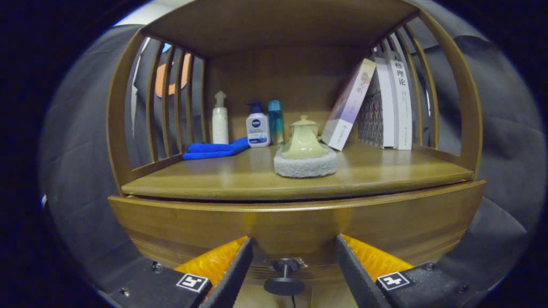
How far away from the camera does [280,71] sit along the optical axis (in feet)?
1.488

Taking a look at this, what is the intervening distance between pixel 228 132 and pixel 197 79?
0.240 m

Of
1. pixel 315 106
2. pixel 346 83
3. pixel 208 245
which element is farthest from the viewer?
pixel 315 106

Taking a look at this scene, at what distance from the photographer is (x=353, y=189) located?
13.4 centimetres

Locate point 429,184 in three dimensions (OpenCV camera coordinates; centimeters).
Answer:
(15.9, 3.1, 12.0)

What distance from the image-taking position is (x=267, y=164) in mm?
252

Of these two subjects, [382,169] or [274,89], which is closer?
[382,169]

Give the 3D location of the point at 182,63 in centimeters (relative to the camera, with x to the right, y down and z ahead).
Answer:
(-25.7, -28.8, 35.1)

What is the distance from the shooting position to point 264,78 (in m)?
0.466

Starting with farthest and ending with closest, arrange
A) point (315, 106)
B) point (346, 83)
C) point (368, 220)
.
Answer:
1. point (315, 106)
2. point (346, 83)
3. point (368, 220)

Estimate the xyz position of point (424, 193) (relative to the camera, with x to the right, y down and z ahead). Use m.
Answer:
(0.144, 0.040, 0.113)

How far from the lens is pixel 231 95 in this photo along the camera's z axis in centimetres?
49.2

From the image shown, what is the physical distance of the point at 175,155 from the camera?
1.182ft

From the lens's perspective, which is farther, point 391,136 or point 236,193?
point 391,136

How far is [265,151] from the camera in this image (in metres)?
0.380

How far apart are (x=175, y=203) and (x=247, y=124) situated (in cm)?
33.9

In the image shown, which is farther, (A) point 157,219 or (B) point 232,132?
(B) point 232,132

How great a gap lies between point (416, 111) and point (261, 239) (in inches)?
14.62

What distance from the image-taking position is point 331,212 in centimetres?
12.4

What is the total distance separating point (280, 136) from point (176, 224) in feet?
1.210

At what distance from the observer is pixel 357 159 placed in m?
0.230

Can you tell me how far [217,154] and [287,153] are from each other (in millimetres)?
228

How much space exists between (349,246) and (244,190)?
106 millimetres
